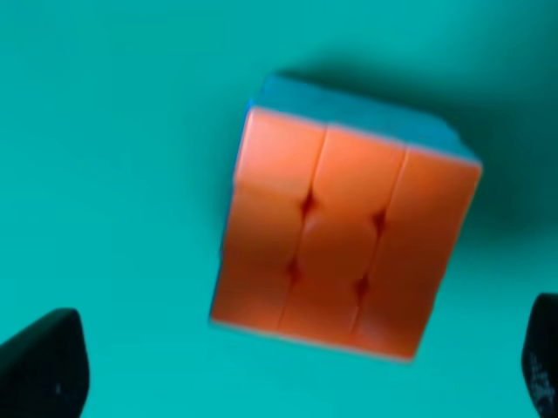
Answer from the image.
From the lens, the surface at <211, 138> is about 18.6cm away.
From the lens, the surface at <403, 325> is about 14.2cm away.
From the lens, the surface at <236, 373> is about 22.4cm away.
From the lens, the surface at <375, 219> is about 13.2cm away.
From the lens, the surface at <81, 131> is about 18.7cm away.
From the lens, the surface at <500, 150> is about 18.3cm away.
